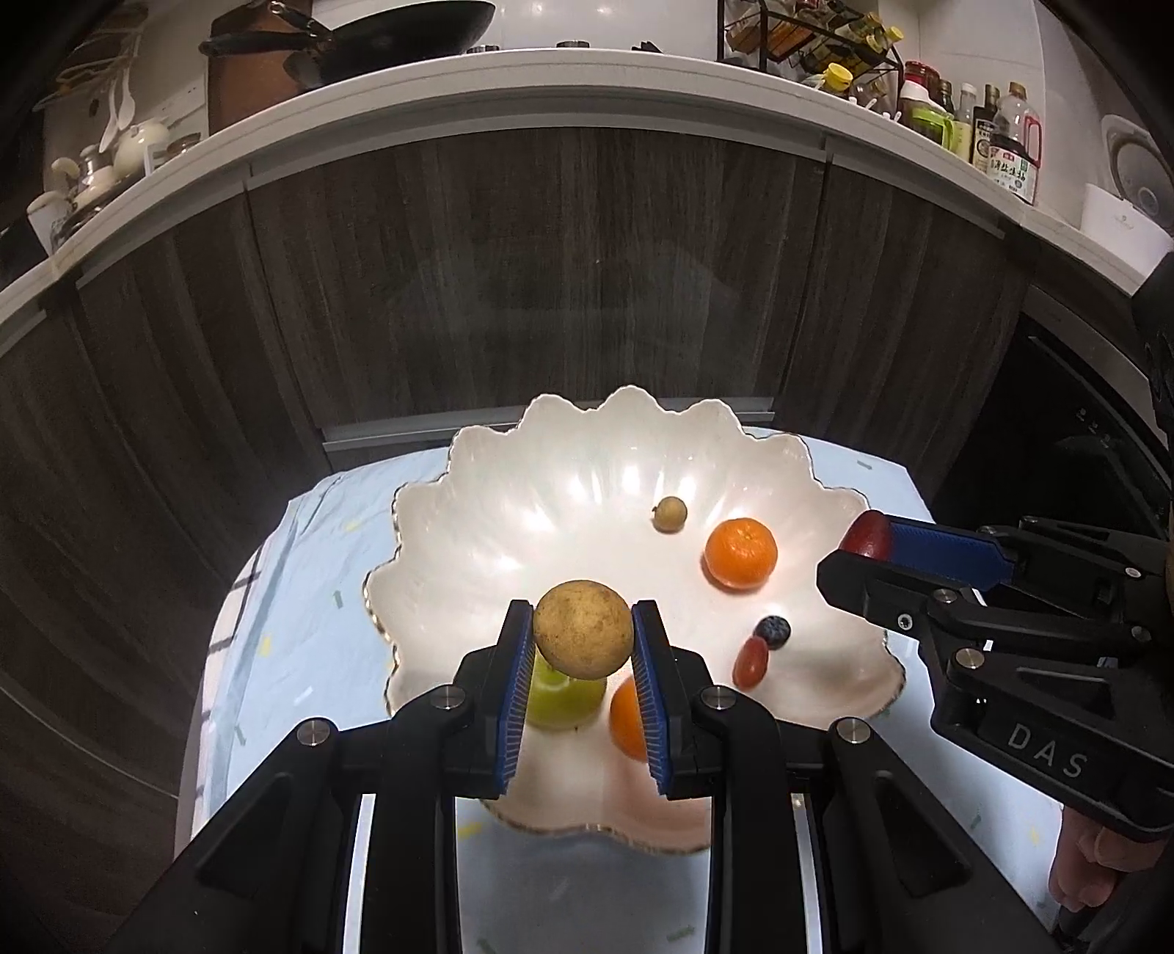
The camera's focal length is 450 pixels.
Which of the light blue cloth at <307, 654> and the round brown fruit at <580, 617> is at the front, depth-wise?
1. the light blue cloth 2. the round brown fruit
2
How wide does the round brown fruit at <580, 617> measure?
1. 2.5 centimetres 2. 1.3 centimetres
1
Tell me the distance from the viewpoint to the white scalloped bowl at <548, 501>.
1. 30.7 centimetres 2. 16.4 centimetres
1
